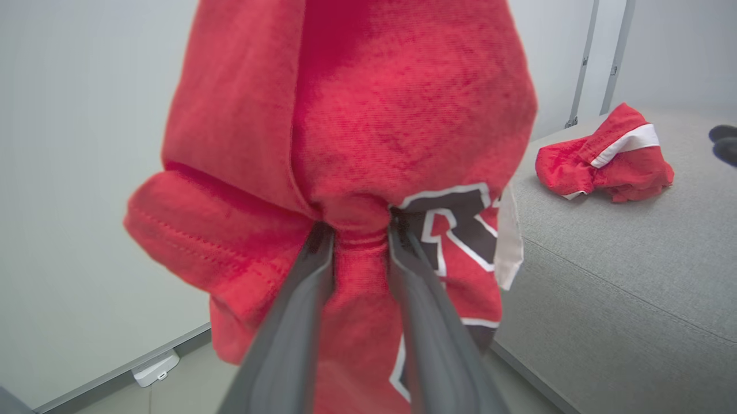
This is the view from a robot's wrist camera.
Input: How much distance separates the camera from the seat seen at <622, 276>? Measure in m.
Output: 0.340 metres
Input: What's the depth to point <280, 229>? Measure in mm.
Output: 100 millimetres
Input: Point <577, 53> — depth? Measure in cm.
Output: 116.5 centimetres
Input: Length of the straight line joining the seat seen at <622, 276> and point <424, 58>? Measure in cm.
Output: 42.4 centimetres
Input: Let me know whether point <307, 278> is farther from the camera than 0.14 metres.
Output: no
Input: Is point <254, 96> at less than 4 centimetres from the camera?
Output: no
